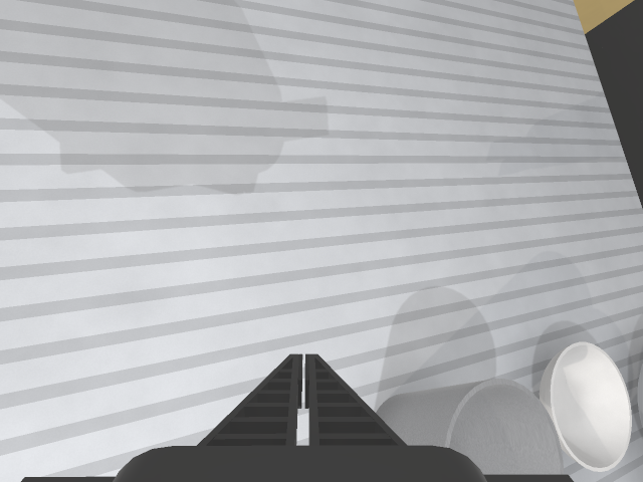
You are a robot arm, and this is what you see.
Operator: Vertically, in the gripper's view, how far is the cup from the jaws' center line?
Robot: Down 11.3 cm.
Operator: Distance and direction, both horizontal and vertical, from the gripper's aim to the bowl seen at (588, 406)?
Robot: Right 26.8 cm; down 15.8 cm.
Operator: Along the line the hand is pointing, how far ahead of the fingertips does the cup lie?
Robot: 13.1 cm.
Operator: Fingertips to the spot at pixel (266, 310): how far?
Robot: 15.6 cm.
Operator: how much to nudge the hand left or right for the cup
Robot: Right 12.4 cm.
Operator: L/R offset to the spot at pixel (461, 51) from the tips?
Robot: Right 17.0 cm.
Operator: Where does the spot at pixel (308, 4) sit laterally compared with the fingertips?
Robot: Right 0.4 cm.
